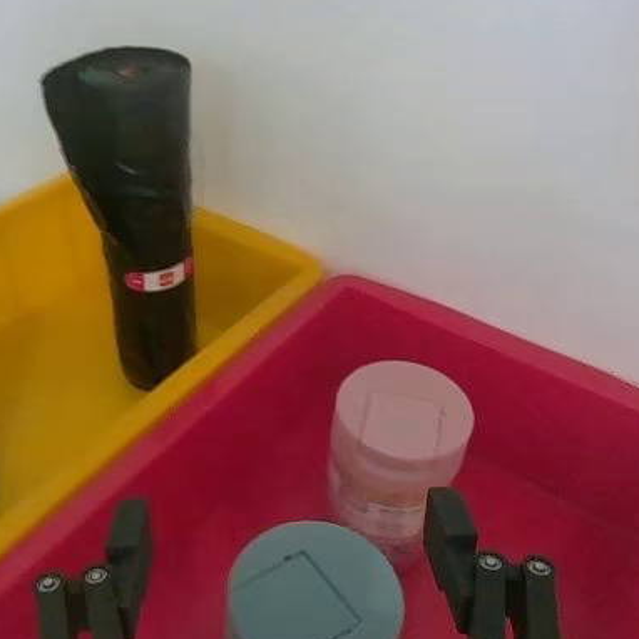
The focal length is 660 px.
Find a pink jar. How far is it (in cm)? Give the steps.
Pixel: (400, 440)
Edges: (333, 419), (451, 485)
Apparent size = sqrt((451 - 333)^2 + (485 - 419)^2) = 135 px
Actual size ≈ 4.9 cm
Depth = focal length * actual size / apparent size = 660 * 4.9 / 135 = 24.0 cm
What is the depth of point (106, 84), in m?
0.247
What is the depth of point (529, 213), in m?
0.261
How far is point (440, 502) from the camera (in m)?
0.166
